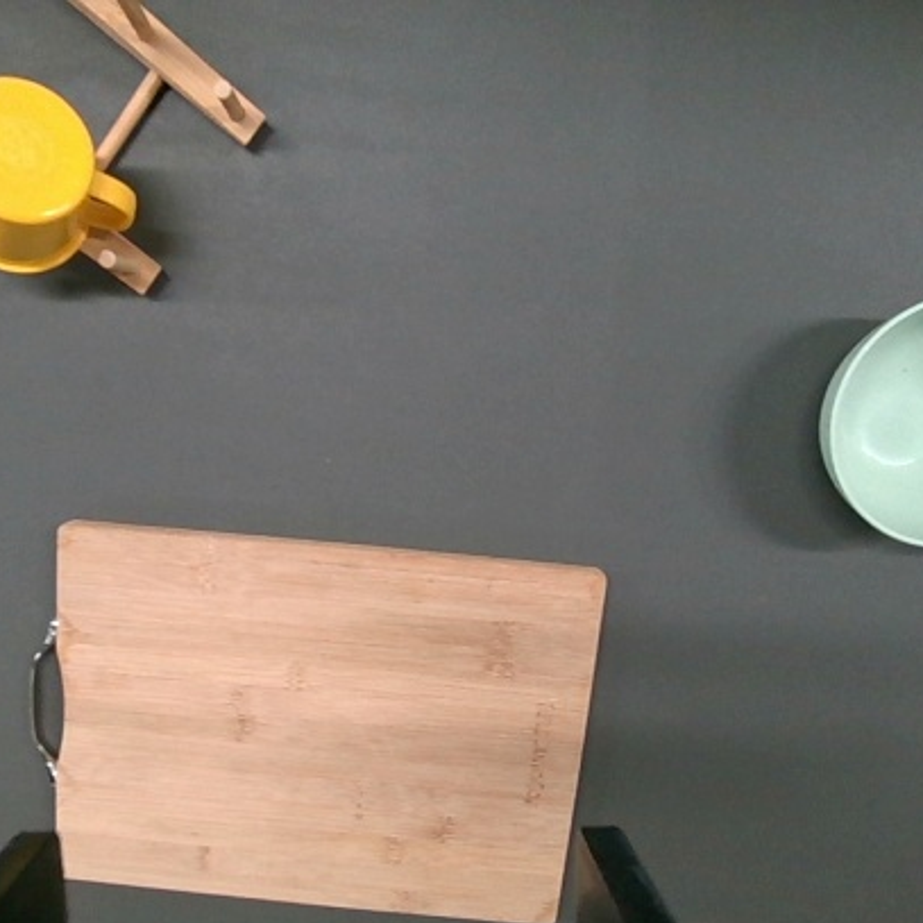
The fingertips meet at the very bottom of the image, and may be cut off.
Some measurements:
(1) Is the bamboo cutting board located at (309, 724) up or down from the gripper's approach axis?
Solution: down
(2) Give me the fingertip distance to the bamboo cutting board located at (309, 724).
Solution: around 387 mm
